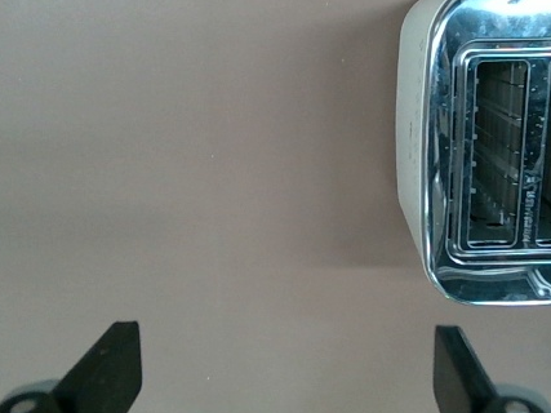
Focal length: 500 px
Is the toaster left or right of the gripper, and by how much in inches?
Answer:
right 6.2 in
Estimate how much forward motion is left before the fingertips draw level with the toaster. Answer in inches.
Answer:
~7.8 in
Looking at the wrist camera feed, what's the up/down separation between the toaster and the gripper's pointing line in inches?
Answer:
up 2.3 in
